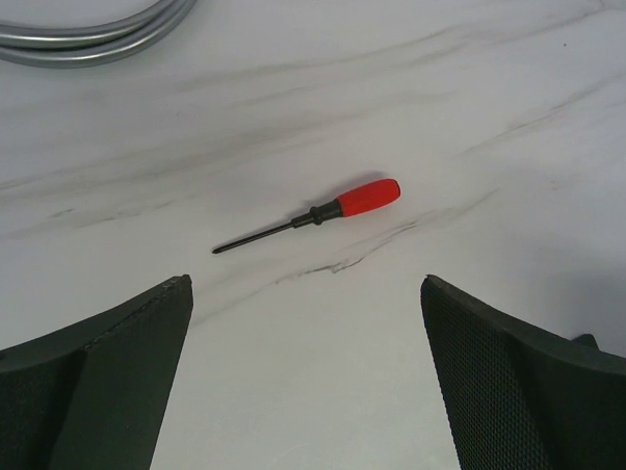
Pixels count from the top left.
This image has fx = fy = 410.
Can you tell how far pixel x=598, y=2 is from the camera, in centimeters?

Approx. 51.5 centimeters

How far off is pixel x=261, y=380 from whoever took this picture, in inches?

Approx. 12.2 inches

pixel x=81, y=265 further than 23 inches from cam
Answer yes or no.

No

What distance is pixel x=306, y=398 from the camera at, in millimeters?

Approx. 317 millimeters

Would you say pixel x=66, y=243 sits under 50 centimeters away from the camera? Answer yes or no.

Yes

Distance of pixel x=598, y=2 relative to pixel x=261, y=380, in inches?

Approx. 23.8 inches

